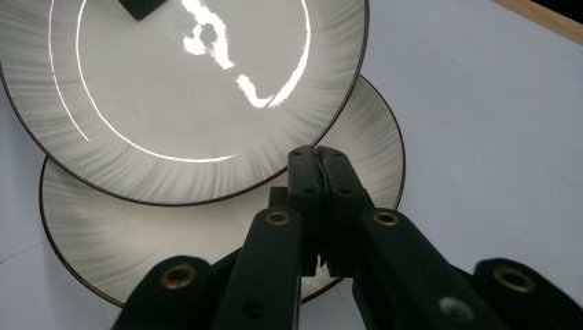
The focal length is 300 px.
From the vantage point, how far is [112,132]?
16.2 cm

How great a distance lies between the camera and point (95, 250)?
130mm

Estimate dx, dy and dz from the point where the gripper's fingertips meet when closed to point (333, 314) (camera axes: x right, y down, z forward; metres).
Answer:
(0.012, 0.066, 0.032)

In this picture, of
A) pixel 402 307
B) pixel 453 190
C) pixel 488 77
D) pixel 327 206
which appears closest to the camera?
pixel 402 307

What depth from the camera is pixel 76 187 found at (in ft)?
0.49

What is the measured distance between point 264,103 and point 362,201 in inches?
4.37

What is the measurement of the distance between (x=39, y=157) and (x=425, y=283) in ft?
0.75

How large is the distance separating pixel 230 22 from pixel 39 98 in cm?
10.6

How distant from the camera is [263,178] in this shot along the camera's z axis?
15.5 centimetres

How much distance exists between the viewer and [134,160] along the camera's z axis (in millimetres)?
159

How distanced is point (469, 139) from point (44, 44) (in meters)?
0.27

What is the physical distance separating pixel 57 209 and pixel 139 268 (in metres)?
0.04

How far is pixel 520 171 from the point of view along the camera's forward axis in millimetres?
198

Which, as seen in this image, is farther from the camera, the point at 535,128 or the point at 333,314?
the point at 535,128

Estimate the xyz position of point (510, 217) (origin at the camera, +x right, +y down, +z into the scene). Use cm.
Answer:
(13.2, 3.2, 17.8)

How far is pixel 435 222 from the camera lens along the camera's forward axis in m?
0.17

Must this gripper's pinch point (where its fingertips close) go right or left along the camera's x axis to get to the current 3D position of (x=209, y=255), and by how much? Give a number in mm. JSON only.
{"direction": "left", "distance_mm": 50}

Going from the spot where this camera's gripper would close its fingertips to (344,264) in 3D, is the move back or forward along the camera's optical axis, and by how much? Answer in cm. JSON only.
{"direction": "back", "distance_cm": 3.6}

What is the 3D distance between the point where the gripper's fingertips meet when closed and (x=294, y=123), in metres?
0.06

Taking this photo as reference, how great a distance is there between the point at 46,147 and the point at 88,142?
0.058 feet

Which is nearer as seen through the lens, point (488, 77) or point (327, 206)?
point (327, 206)

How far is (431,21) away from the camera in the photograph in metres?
0.31

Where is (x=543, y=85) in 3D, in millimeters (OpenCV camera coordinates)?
(215, -67, 252)

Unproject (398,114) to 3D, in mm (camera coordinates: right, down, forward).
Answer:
(81, -38, 225)

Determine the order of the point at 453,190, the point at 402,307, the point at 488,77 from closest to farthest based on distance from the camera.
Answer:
the point at 402,307 → the point at 453,190 → the point at 488,77

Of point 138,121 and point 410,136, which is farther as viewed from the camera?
point 410,136

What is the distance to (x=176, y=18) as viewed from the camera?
0.537 ft
